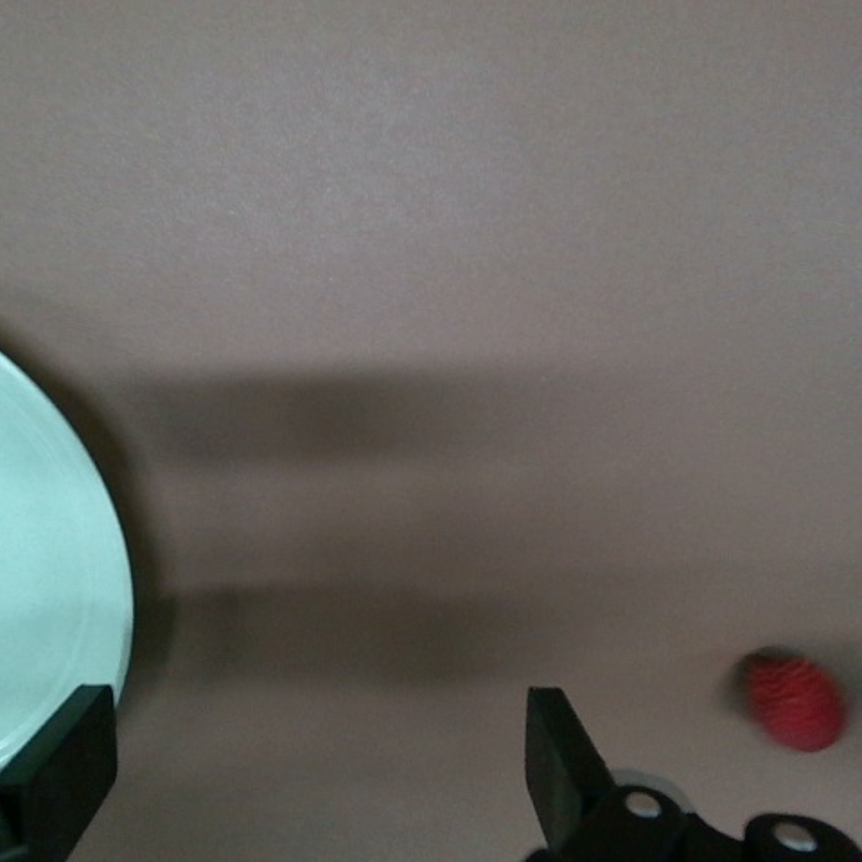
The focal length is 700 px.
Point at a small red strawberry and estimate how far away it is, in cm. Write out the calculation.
Location: (798, 704)
Endpoints: (795, 658), (795, 749)
Apparent size = 749 - 658 = 91 px
Actual size ≈ 3.2 cm
Distance = focal length × actual size / apparent size = 700 × 3.2 / 91 = 24.6 cm
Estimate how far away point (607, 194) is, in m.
0.217
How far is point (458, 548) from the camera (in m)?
0.237
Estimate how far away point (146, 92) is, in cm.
20.3
